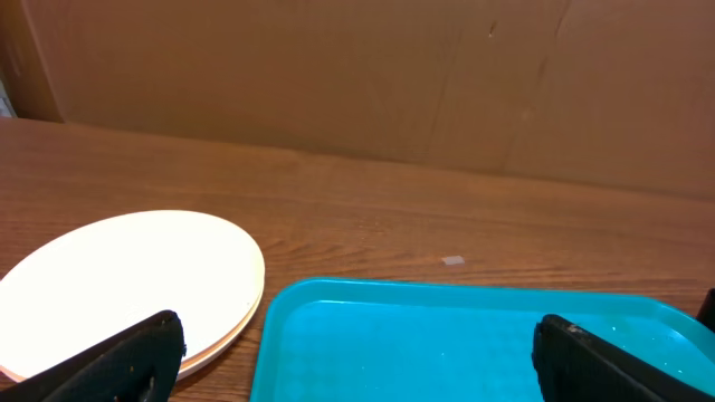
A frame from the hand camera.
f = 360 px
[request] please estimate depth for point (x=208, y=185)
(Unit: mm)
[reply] 474 millimeters
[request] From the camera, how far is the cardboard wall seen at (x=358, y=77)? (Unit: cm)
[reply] 55.6 centimeters
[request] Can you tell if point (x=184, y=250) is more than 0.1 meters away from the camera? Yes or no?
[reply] yes
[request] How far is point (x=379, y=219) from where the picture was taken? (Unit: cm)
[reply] 46.3 centimeters
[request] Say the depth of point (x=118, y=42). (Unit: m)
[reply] 0.530 meters
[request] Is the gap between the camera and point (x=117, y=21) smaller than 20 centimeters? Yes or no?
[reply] no
